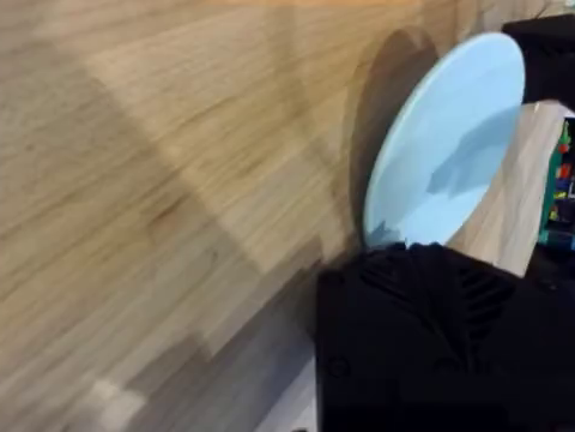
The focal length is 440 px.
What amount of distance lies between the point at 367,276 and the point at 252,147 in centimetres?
7.1

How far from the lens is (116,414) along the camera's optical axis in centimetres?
10.2

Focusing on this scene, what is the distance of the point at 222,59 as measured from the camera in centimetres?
10.9

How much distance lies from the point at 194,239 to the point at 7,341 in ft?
0.147

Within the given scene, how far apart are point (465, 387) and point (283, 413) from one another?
0.265ft

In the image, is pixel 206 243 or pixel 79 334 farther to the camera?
pixel 206 243

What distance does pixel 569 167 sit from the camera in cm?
82.7

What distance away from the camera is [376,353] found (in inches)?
5.12

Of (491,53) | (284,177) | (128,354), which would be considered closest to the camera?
(128,354)

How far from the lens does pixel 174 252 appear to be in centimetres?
10.8

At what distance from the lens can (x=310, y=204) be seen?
0.503 feet

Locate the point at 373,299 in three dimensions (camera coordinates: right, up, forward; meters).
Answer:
(0.030, -0.029, 0.149)

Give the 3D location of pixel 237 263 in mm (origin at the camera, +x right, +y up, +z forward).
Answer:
(-14, -14, 128)

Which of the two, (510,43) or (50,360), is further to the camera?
(510,43)

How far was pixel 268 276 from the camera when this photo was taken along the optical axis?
0.141 m

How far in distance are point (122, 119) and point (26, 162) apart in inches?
0.80

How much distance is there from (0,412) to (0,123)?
0.171 ft

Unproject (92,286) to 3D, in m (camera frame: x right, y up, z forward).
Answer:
(-0.040, -0.015, 0.092)

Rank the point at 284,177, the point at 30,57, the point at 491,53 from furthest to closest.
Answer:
the point at 491,53, the point at 284,177, the point at 30,57

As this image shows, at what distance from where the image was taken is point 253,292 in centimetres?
13.6

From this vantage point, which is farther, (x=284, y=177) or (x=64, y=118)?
(x=284, y=177)

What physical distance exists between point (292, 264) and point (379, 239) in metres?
0.069

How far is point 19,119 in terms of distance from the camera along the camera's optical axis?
0.249 feet
